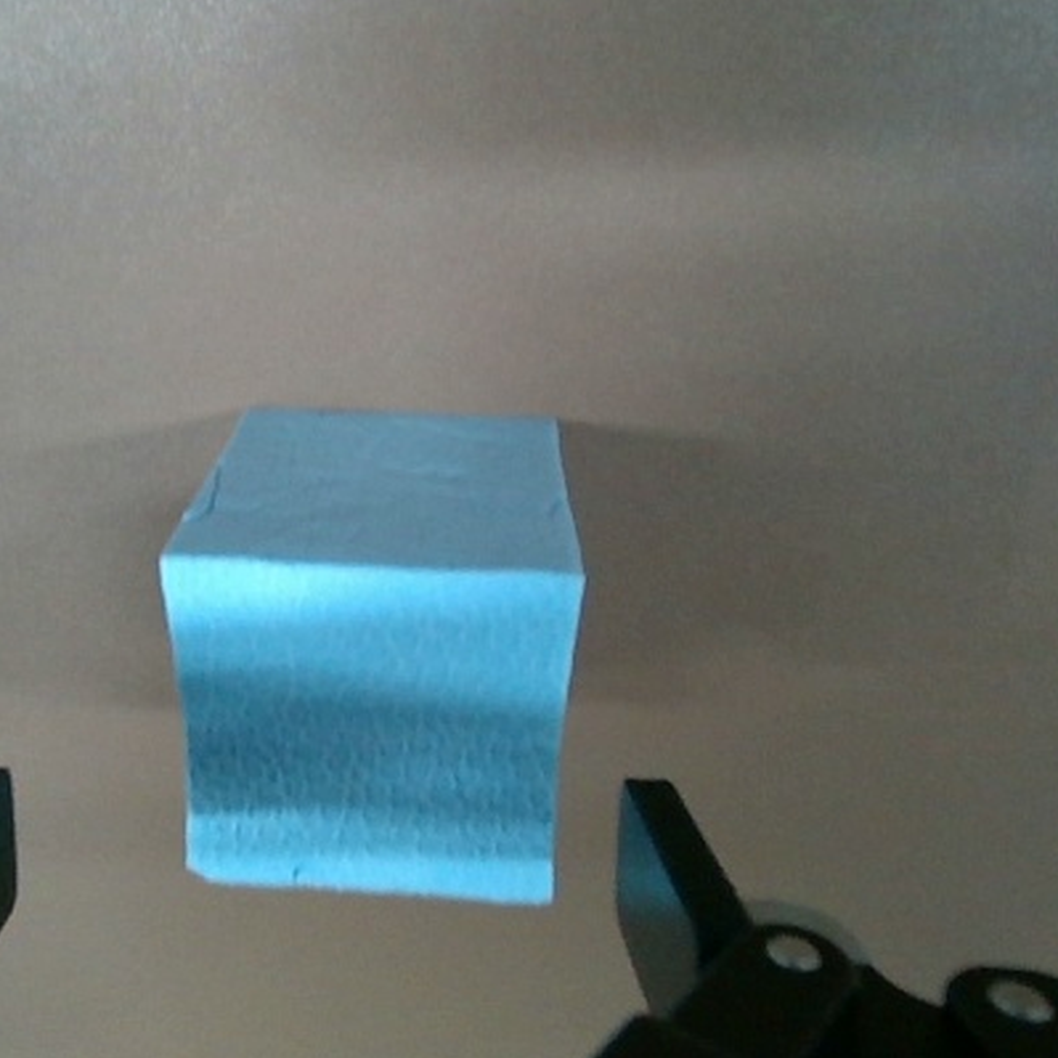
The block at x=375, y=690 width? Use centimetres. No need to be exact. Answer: about 5 centimetres
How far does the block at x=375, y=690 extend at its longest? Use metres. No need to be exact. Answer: about 0.08 metres
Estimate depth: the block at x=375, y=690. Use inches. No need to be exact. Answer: about 6 inches
